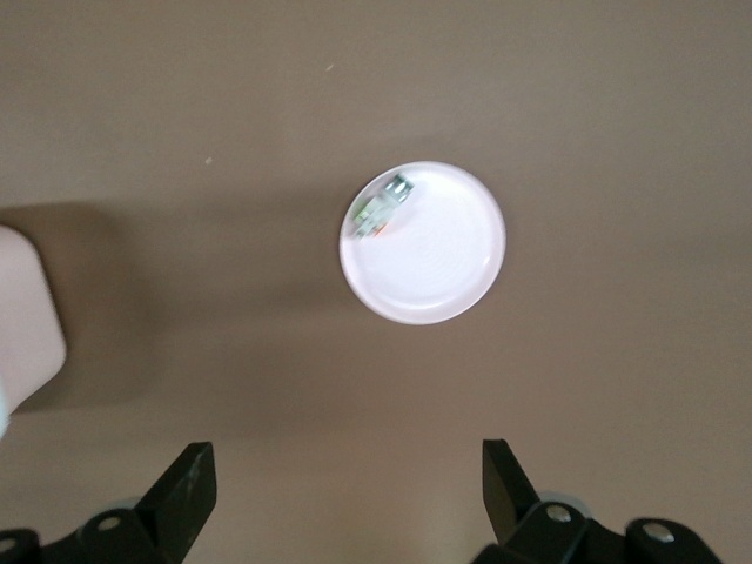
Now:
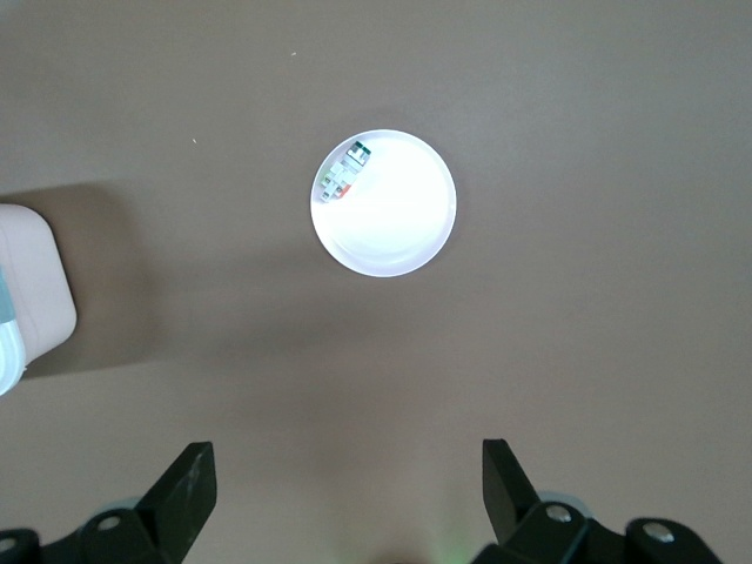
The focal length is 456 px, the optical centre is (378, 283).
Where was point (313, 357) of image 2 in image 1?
[331, 403]
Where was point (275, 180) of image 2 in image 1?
[300, 210]
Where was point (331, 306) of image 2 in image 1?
[356, 350]
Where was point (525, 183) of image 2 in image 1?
[580, 229]
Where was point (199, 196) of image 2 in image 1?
[211, 224]
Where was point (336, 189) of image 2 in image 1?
[371, 227]
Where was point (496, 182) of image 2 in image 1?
[548, 226]
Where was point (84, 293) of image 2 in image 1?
[74, 323]
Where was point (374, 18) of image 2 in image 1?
[426, 32]
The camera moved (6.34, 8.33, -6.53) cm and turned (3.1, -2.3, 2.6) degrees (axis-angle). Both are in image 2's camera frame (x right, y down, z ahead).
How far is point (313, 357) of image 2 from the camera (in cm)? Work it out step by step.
Match in image 1: (331, 403)
Lens distortion: small
With the camera's turn undone = (331, 403) rotated by (-3.1, 2.3, -2.6) degrees = (355, 431)
Disparity in y = 431 - 357 = 74 px
Pixels from centre = 431 - 283 = 148 px
Depth = (focal length * move down - pixels from centre * move ahead) / disparity = (456 * 8.33 - 148 * (-6.53)) / 74 = (3798.48 - (-966.44)) / 74 = 4764.92 / 74 = 64.4 cm
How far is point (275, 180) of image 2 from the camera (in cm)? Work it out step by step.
Match in image 1: (300, 210)
Lens distortion: small
With the camera's turn undone = (300, 210) rotated by (-3.1, 2.3, -2.6) degrees = (317, 239)
Disparity in y = 239 - 180 = 59 px
Pixels from centre = 239 - 283 = -44 px
Depth = (focal length * move down - pixels from centre * move ahead) / disparity = (456 * 8.33 - (-44) * (-6.53)) / 59 = (3798.48 - 287.32) / 59 = 3511.16 / 59 = 59.5 cm
